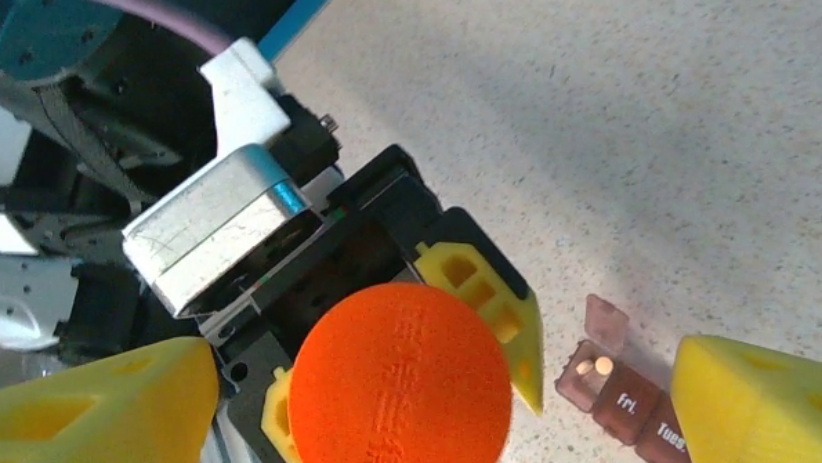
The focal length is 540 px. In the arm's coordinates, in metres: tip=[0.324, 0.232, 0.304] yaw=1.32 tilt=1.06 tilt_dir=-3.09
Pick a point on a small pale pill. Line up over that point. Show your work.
Small pale pill: at (603, 365)
Where the gripper would land: (511, 386)
Error right in the image ≈ -0.033 m (measured parallel to the ground, though from here the point appears right of the landing spot)
Error up in the image ≈ 0.042 m
Image right, in the arm's axes = (cos(yaw), sin(yaw)) = (cos(1.32), sin(1.32)) = (0.248, 0.969)
Image up, in the arm's axes = (-sin(yaw), cos(yaw)) = (-0.969, 0.248)
Move = error right · image right + error up · image up = -0.033 · (0.248, 0.969) + 0.042 · (-0.969, 0.248) = (-0.049, -0.022) m
New position = tip + move = (0.324, 0.232) + (-0.049, -0.022) = (0.275, 0.210) m
Length of the move = √((-0.049)² + (-0.022)²) = 0.054 m
Lined up before moving (within 0.02 m)? 0.054 ≥ 0.02, so no
